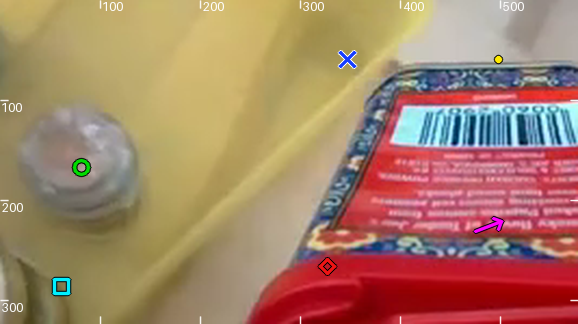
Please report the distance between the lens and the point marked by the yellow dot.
About 36.2 cm from the camera.
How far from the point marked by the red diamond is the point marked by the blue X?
My estimate is 29.6 cm.
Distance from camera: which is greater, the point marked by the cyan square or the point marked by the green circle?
I'd go with the point marked by the cyan square.
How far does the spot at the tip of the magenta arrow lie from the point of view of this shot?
Close to 6.8 cm.
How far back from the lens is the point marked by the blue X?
About 35.2 cm from the camera.
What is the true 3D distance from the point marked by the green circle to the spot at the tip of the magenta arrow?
About 21.4 cm.
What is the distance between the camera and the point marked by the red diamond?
6.4 cm, roughly.
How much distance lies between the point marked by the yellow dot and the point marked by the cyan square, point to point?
Somewhere around 23.7 cm.
